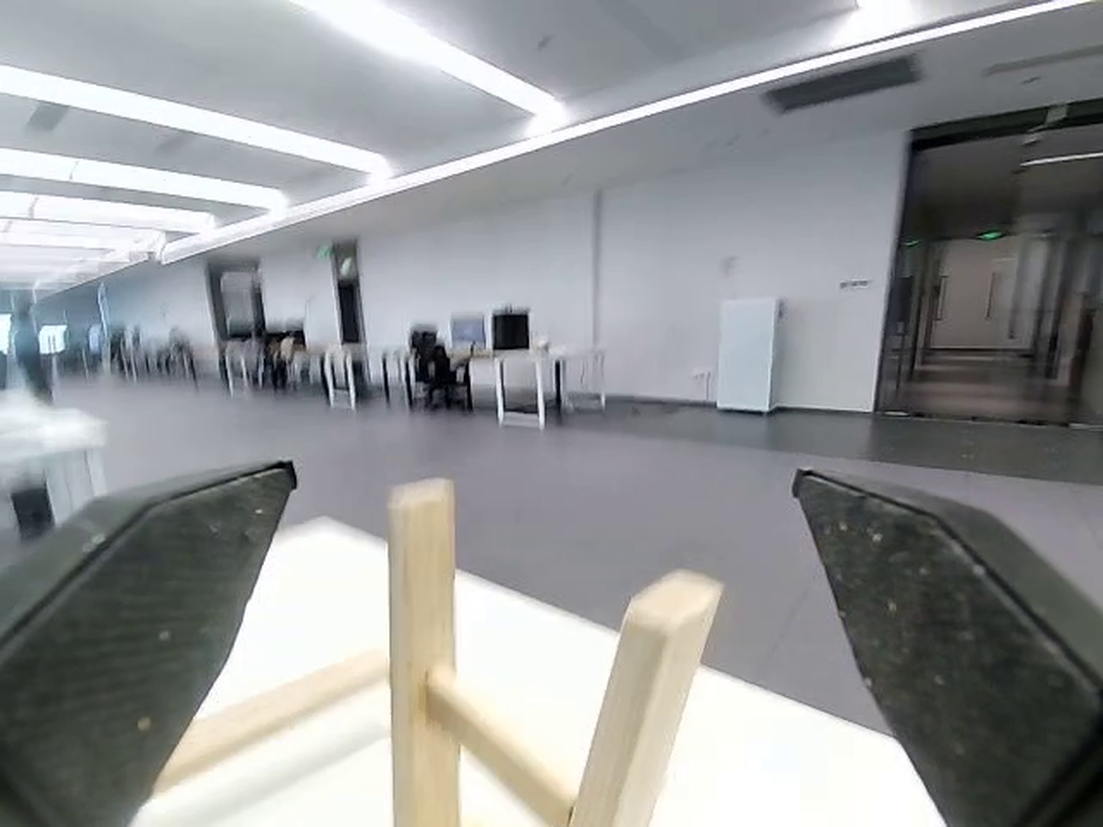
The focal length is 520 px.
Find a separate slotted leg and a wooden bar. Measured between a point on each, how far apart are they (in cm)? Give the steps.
Separate slotted leg: pixel (423, 509), depth ≈ 24.7 cm
Wooden bar: pixel (667, 619), depth ≈ 15.3 cm
Difference in the image plane ≈ 9.7 cm
Depth difference = 24.7 − 15.3 = 9.4 cm
Straight-line distance = √(difference in the image plane² + depth difference²) = √(9.7² + 9.4²) = 13.5 cm
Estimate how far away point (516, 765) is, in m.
0.197
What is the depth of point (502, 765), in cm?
20.1
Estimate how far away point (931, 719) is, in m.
0.063
